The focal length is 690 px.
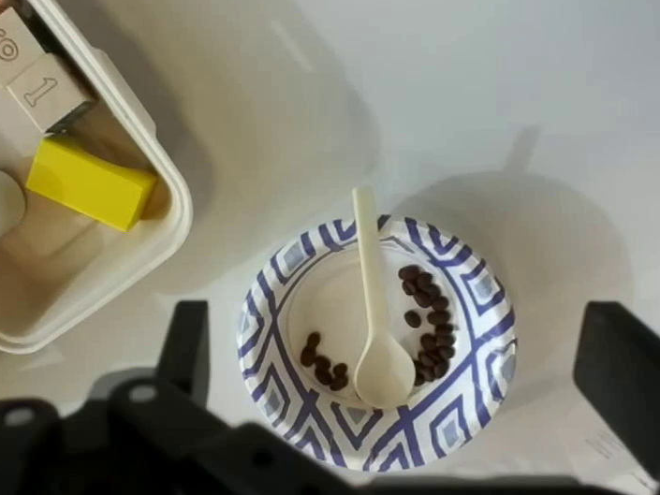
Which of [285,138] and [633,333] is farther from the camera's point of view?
[285,138]

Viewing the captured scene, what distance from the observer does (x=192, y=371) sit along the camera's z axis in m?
0.125

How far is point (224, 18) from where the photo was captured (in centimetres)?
37.0

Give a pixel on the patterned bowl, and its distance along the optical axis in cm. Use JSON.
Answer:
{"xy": [471, 407], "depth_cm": 38.6}

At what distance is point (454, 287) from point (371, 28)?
148 mm

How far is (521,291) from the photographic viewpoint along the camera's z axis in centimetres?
40.3

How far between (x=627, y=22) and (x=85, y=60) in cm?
27.3

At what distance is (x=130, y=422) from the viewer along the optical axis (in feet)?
0.347

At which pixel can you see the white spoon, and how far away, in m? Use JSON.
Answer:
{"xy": [379, 360], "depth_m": 0.407}

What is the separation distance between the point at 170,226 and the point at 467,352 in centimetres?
18.1

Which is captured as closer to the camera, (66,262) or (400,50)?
(400,50)

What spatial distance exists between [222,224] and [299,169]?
5.5cm

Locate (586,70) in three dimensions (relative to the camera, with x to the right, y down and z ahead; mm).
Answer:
(131, -91, 371)

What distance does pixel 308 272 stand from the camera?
0.396m

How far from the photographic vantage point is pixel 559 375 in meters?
0.415

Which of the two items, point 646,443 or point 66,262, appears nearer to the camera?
point 646,443

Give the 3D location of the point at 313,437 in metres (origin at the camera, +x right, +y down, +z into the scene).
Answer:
(-0.010, 0.109, 0.393)

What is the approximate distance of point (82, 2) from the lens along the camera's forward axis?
370mm

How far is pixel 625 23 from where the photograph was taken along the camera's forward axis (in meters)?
0.364
